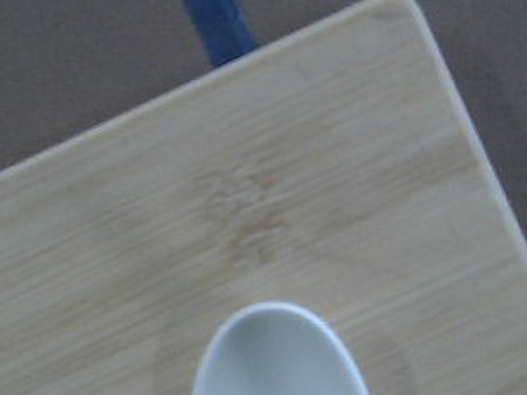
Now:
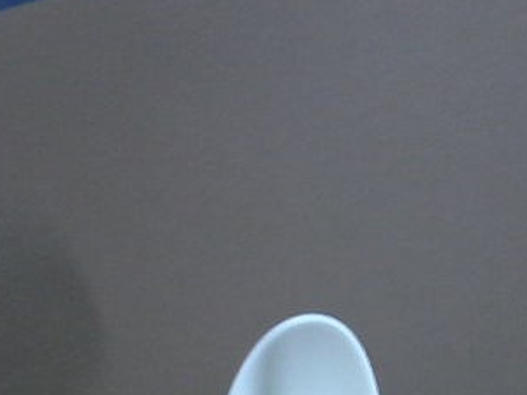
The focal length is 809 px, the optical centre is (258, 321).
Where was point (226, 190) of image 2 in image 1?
out of view
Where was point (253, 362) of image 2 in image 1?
moved
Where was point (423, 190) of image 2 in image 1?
out of view
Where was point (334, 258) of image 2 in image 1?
out of view
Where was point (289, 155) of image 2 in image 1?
out of view
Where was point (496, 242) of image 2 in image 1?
out of view
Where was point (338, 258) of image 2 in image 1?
out of view
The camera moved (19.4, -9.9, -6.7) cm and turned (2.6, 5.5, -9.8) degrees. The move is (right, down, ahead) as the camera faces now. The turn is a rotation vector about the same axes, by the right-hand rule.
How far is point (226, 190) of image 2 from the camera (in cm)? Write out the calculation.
In image 1: out of view, so can't triangulate
Depth by eye ~ 25.7 cm
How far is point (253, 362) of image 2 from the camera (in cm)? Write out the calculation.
In image 1: it moved, so can't triangulate
Depth by eye ~ 14.7 cm
